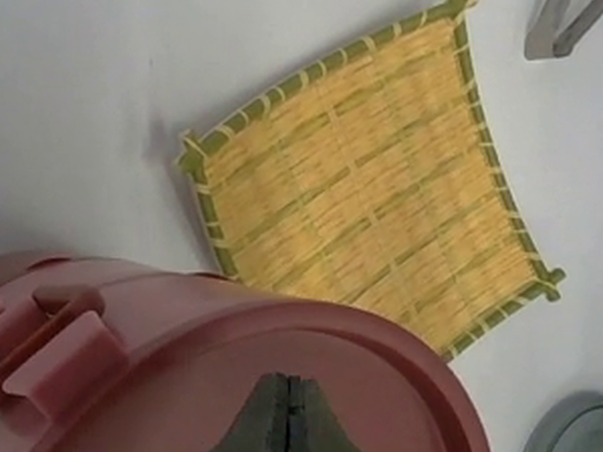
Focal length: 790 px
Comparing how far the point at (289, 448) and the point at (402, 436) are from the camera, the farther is the point at (402, 436).
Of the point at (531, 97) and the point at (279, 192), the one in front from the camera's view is the point at (279, 192).
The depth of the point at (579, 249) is 23 in.
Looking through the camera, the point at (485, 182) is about 21 in away.
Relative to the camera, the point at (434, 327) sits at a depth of 20 in.
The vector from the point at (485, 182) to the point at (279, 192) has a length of 6 in.
